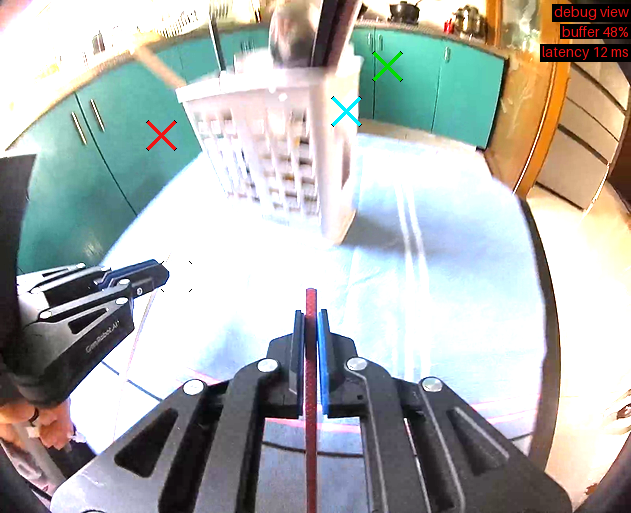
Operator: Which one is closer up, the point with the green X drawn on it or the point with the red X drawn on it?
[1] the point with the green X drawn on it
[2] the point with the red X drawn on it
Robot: [2]
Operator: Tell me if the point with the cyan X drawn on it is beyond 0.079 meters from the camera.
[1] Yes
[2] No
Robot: [1]
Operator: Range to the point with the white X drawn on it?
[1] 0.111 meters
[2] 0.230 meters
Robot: [2]
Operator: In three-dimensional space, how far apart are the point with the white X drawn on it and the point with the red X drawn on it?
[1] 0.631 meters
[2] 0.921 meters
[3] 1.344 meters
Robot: [1]
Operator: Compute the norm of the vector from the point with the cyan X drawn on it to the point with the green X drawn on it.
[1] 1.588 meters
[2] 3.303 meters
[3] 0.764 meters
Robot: [1]
